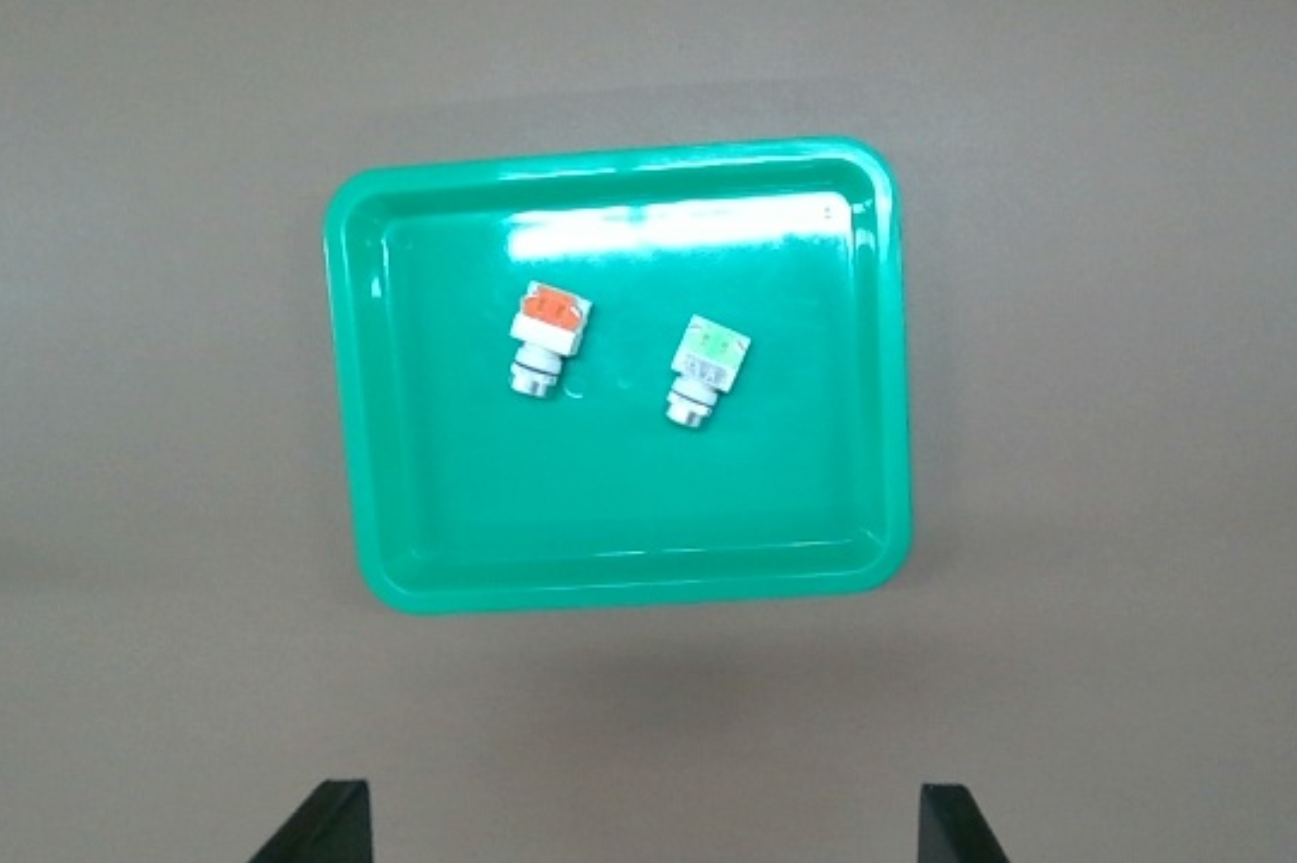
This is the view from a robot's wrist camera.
Input: Depth to the green tray at [415, 550], please.
Output: 58.1 cm
Input: Is the green tray at [415, 550]'s width under 10 cm? Reply YES or NO.
Output: NO
